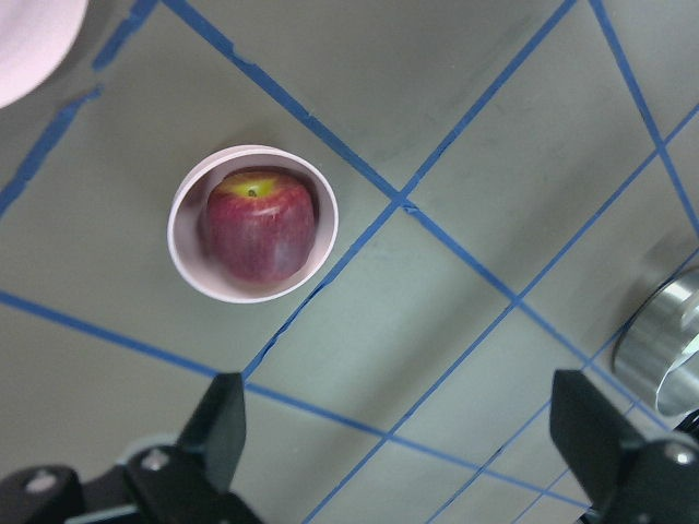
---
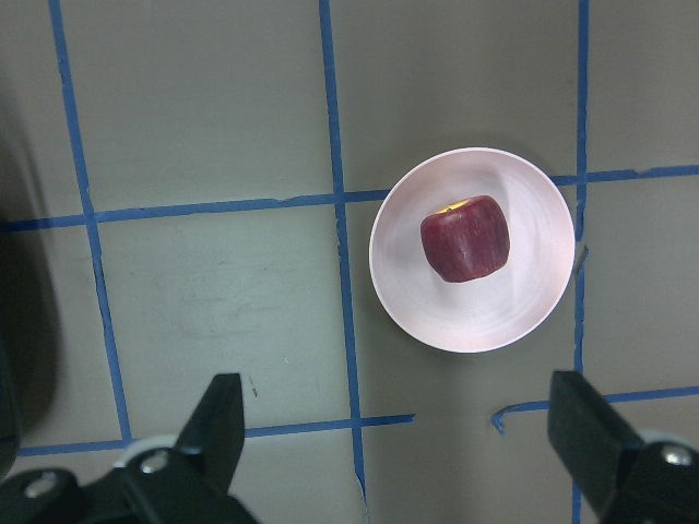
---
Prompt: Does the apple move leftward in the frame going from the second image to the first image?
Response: Yes

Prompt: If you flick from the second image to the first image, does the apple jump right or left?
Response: Left

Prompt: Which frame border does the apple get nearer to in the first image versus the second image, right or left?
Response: Left

